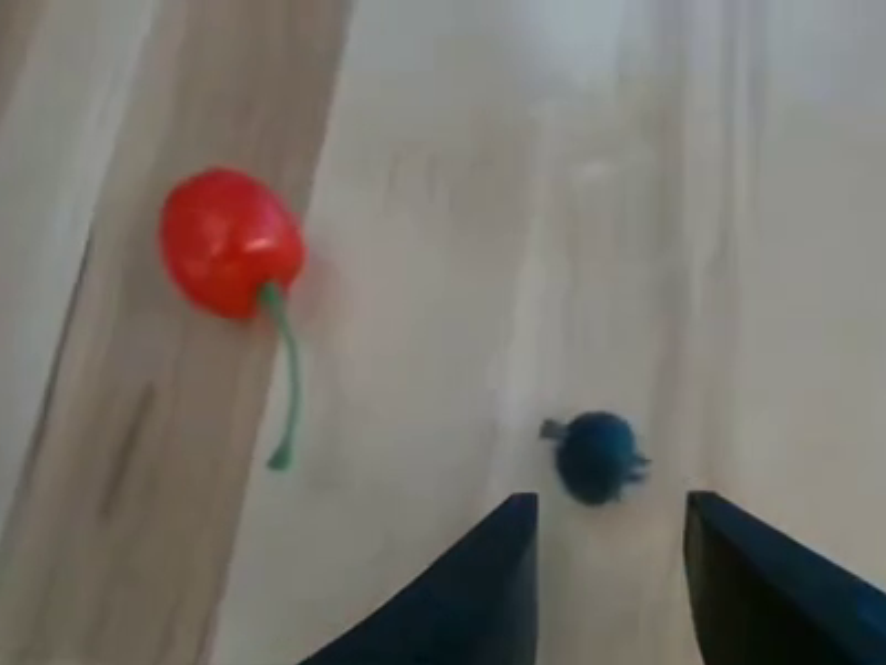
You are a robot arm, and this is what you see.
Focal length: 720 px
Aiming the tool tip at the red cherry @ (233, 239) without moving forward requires 2.5 inches to the left and 1.5 inches up.
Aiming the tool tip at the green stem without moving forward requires 2.3 inches to the left and 1.1 inches up.
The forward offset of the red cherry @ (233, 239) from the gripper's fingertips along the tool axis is 1.0 inches.
